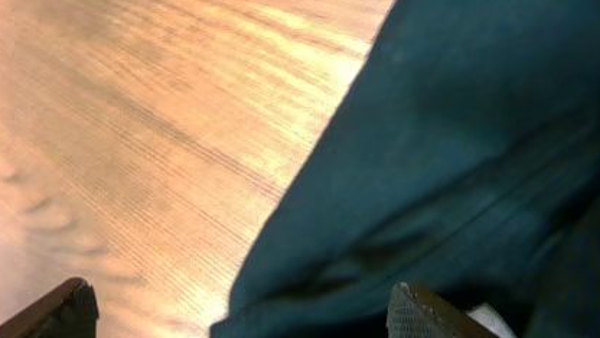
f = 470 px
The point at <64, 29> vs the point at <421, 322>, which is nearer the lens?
The point at <421, 322>.
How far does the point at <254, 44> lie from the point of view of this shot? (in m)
Approx. 0.22m.
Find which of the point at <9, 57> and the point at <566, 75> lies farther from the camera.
The point at <9, 57>.
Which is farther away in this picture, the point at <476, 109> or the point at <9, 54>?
The point at <9, 54>.
